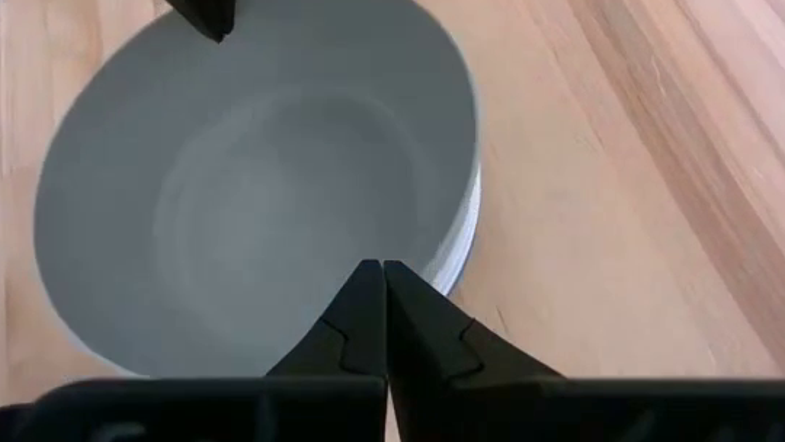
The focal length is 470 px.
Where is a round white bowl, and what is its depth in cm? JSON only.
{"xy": [262, 160], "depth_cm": 23.4}
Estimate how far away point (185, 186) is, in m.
0.23
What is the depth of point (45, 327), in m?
0.29
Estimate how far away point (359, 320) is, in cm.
7.4
